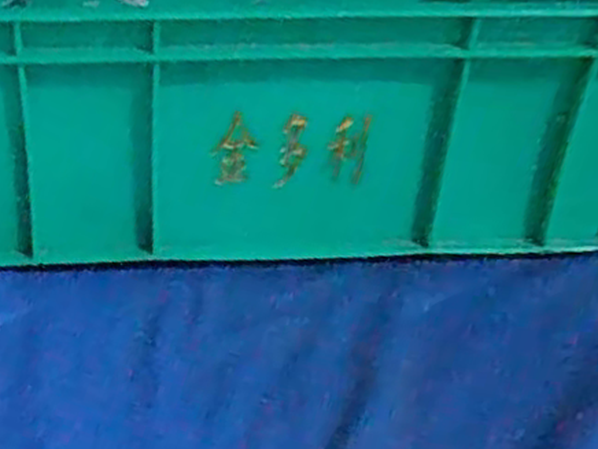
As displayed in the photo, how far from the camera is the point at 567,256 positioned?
572mm

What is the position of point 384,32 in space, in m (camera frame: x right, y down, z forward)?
(0.040, -0.092, 0.473)

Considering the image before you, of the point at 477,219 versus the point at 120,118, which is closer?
the point at 120,118

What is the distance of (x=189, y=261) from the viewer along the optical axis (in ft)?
1.75

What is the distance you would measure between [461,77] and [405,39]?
4.2 centimetres

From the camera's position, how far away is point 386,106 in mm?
505

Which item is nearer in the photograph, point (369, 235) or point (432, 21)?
point (432, 21)

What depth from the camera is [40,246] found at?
51.4cm

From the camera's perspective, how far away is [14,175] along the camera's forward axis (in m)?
0.50

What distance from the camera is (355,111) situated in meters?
0.51

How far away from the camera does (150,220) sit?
1.708 feet

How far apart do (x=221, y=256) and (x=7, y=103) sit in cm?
15.1

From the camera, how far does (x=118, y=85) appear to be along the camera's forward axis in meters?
0.48

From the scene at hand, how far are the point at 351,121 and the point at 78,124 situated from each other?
14.5 cm

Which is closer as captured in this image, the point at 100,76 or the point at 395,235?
the point at 100,76

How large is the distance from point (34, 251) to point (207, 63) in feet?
0.48

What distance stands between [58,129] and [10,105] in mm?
28

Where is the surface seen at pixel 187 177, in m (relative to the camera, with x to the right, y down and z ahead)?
(-0.063, -0.026, 0.518)

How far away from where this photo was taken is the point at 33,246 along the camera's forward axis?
51.3 centimetres

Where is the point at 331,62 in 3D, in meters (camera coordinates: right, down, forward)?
(0.015, -0.081, 0.485)

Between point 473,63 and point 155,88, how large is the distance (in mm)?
162
